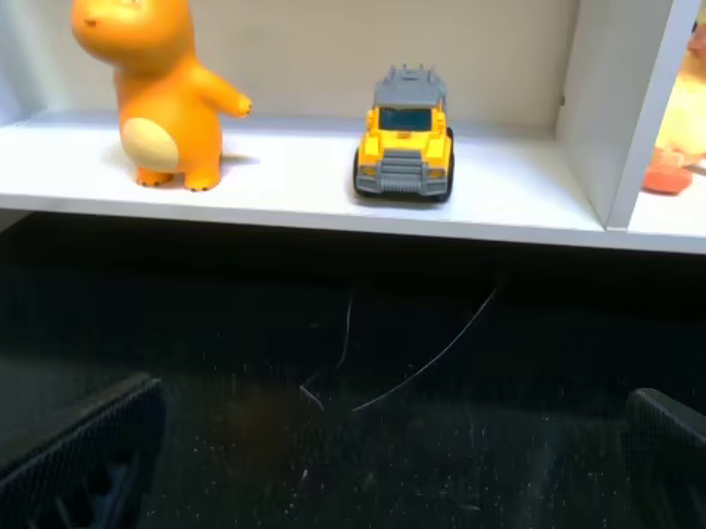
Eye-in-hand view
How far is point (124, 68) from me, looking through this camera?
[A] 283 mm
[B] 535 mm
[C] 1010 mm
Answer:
[A] 283 mm
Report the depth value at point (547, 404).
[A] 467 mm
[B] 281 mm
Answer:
[B] 281 mm
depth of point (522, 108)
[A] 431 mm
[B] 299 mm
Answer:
[A] 431 mm
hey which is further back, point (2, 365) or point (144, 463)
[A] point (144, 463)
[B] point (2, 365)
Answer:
[B] point (2, 365)
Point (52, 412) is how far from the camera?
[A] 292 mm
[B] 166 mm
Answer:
[A] 292 mm
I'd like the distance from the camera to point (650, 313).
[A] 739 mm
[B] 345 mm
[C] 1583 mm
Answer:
[B] 345 mm
